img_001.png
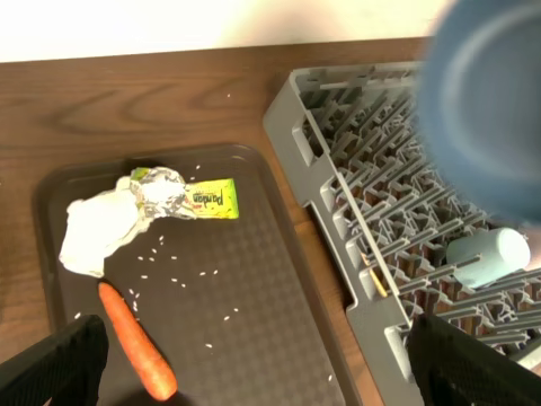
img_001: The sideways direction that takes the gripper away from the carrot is right.
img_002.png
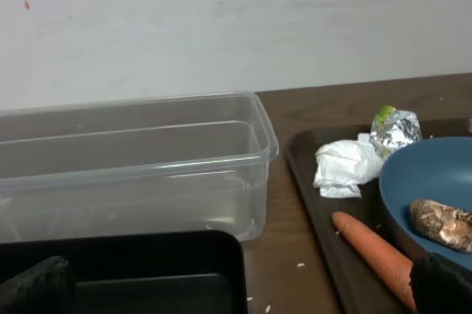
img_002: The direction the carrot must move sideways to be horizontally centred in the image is left.
